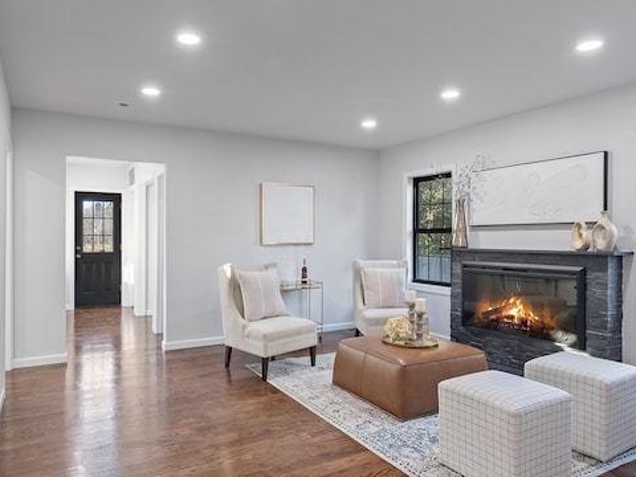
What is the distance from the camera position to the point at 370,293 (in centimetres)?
551

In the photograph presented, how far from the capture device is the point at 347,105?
181 inches

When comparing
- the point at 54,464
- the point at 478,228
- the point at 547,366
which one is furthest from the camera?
the point at 478,228

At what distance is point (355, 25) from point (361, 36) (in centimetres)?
16

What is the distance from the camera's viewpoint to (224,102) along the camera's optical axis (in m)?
4.41

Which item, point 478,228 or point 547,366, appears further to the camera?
point 478,228

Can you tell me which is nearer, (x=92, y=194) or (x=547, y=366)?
(x=547, y=366)

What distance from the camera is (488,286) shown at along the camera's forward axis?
4.94 m

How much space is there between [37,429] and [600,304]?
4.24 meters

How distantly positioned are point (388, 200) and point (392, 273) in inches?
54.1

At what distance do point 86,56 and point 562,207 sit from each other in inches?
162

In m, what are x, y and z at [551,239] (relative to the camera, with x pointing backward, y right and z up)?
(-4.60, 2.17, -0.01)

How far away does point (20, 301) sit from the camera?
4.51 meters

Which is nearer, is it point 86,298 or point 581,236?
point 581,236

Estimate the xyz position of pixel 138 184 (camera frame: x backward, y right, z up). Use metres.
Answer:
(-7.42, -2.82, 0.84)

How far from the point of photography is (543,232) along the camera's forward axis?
467cm

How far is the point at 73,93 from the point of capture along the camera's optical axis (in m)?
4.07

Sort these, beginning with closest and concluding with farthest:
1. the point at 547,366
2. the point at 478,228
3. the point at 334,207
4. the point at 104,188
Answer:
the point at 547,366, the point at 478,228, the point at 334,207, the point at 104,188

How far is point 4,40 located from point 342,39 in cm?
215

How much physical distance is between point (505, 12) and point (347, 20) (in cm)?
88

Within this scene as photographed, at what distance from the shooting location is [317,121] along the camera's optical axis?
519cm

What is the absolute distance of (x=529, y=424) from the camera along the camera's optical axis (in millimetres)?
2375

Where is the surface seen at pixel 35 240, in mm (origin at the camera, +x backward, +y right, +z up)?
(-4597, -2782, -19)
